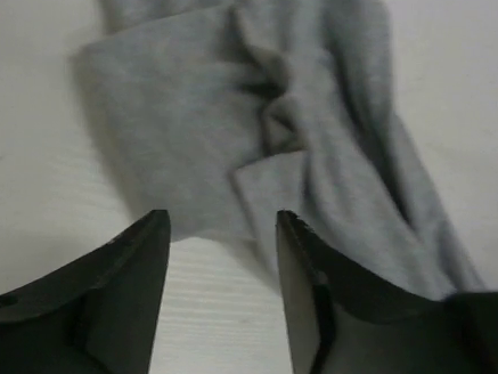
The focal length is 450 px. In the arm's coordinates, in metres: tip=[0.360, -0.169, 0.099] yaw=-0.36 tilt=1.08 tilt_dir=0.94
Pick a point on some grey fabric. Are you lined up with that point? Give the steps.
Grey fabric: pixel (238, 74)
Spot straight below the gripper: (148, 225)
Gap right in the picture ≈ 0.049 m
Gap up in the picture ≈ 0.085 m
Picture right, in the arm's axes = (cos(yaw), sin(yaw)) = (cos(-0.36), sin(-0.36)) = (0.936, -0.352)
Picture up, in the arm's axes = (-sin(yaw), cos(yaw)) = (0.352, 0.936)
Move = gap right * picture right + gap up * picture up = 0.049 * (0.936, -0.352) + 0.085 * (0.352, 0.936) = (0.076, 0.062) m
Goal = tip + move = (0.360, -0.169) + (0.076, 0.062) = (0.436, -0.107) m
Length of the move = sqrt(0.076^2 + 0.062^2) = 0.098 m
Lined up (within 0.02 m)? 0.098 >= 0.02, so no
